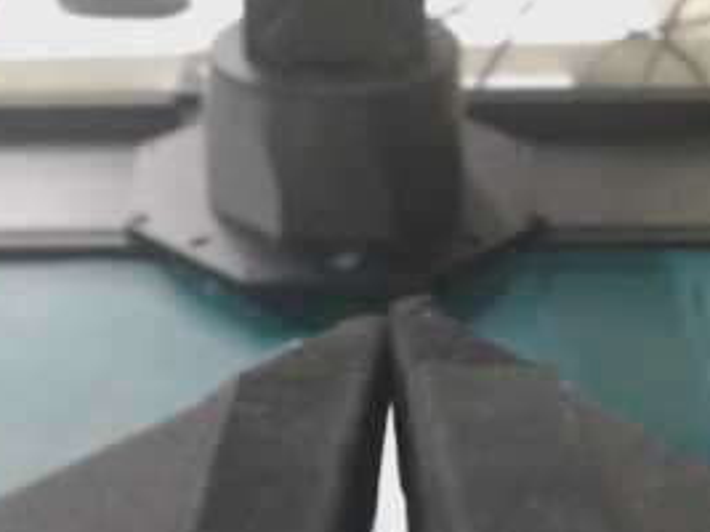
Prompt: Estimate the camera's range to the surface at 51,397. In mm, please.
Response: 705 mm

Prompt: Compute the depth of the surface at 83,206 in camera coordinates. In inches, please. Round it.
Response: 34 in

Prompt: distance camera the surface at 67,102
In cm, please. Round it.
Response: 94 cm

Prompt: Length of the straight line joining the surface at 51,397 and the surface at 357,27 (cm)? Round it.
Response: 20 cm

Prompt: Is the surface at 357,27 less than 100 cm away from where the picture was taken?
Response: yes

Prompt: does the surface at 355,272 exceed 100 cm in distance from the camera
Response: no

